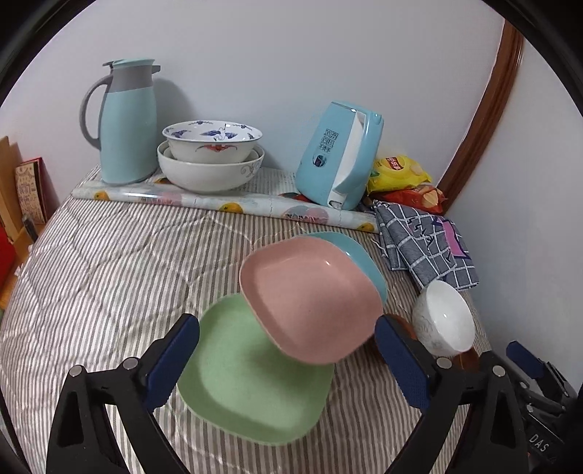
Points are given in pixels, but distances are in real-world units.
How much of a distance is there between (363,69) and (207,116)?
1.180 feet

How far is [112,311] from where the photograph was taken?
196 mm

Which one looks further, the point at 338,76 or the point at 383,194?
the point at 383,194

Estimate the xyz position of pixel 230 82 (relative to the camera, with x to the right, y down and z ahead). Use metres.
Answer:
(-0.117, -0.348, 0.348)

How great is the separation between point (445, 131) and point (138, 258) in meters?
0.78

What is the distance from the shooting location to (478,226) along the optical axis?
47.9cm

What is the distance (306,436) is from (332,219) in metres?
0.33

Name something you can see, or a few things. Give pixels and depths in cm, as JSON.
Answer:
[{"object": "rolled printed mat", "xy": [219, 201], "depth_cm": 33.7}, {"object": "blue plate", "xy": [361, 255], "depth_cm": 33.5}, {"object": "blue kettle", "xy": [339, 157], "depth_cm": 35.4}, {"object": "green plate", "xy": [251, 376], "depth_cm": 20.0}, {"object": "pink plate", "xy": [310, 295], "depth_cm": 24.8}, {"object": "blue thermos jug", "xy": [124, 124], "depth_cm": 25.5}]

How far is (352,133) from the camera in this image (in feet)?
1.05

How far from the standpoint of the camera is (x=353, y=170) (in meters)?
0.32

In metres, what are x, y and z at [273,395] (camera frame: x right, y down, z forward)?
(-0.014, 0.142, 0.192)

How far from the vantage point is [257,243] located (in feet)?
1.08

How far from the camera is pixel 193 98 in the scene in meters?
0.36

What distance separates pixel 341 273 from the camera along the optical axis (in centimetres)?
26.7

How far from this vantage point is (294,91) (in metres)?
0.38

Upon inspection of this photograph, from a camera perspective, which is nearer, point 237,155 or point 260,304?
point 260,304

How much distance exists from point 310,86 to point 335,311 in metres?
0.44

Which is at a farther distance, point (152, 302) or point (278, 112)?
point (278, 112)
